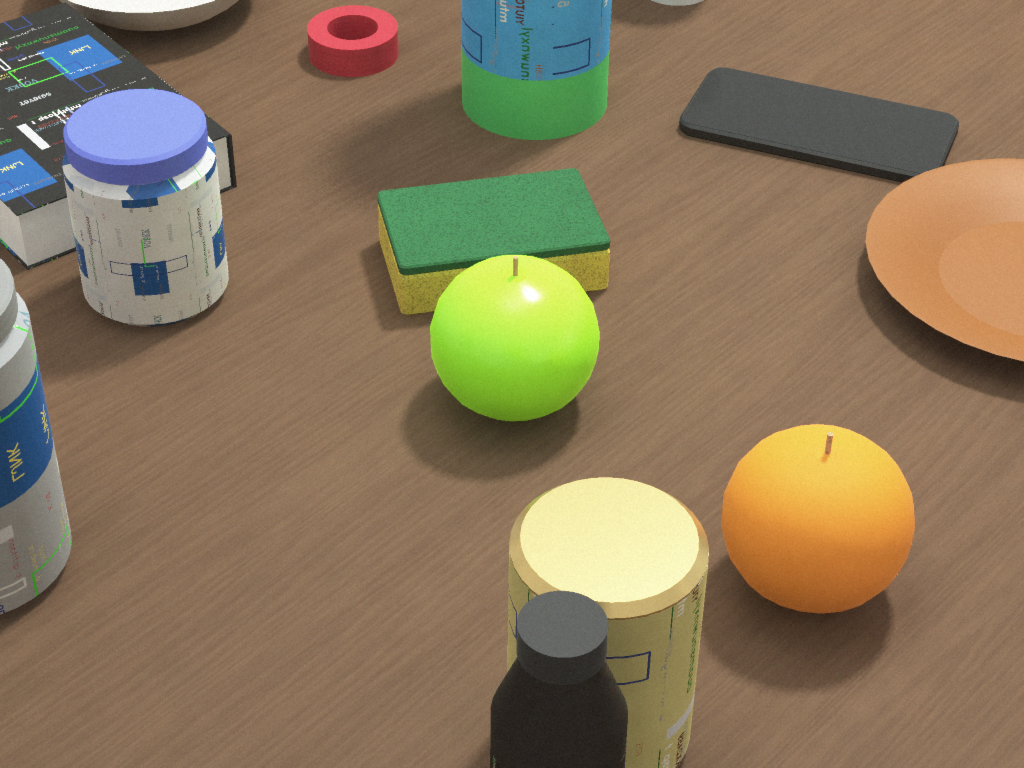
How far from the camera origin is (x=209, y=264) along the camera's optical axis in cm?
96.4

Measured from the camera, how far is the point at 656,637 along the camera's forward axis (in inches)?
26.98

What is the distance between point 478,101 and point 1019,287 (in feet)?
1.09

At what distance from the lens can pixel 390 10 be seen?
123.4 centimetres

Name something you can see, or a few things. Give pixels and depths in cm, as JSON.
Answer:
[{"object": "jar", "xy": [145, 207], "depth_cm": 92.0}, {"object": "bottle", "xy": [559, 691], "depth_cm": 62.1}]

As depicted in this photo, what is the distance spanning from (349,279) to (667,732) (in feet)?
1.21

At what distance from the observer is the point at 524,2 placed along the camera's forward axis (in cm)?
105.8

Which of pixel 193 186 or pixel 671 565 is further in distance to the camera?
pixel 193 186

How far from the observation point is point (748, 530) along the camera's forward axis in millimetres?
789

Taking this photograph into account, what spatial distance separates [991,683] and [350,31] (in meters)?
0.61

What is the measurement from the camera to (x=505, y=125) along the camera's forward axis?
111.3cm

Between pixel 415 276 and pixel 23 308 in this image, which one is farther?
pixel 415 276

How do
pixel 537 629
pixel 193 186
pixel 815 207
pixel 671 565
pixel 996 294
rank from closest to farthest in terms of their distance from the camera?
pixel 537 629
pixel 671 565
pixel 193 186
pixel 996 294
pixel 815 207

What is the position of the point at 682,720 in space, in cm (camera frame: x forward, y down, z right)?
(73.3, 13.0, 6.6)

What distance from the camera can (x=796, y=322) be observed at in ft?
3.22

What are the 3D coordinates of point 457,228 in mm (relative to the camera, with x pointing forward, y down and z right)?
(988, -81, -28)

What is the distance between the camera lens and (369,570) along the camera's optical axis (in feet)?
2.75

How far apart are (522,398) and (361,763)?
0.661 feet
